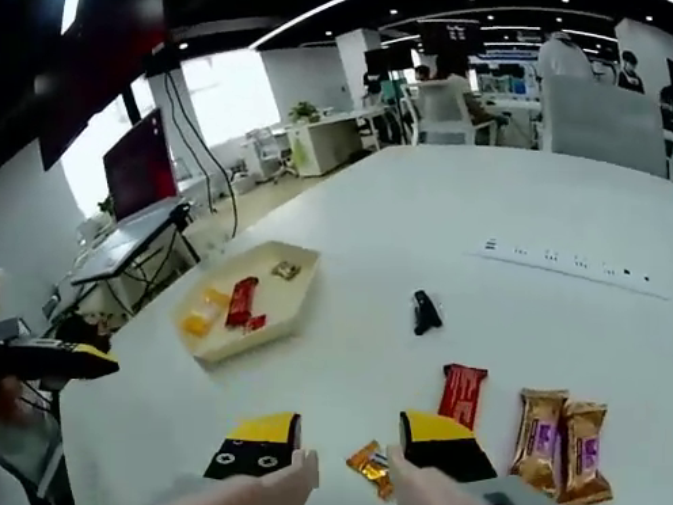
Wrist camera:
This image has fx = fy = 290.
Who's farther from the camera here, the point at (562, 186) or the red bar at pixel (462, 393)?
Answer: point at (562, 186)
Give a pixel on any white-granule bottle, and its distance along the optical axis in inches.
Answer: Not in view.
From the camera, how far is the small black clip in inches? Round it. Number only.
Answer: 10
Any small gold candy in view?
Answer: Yes.
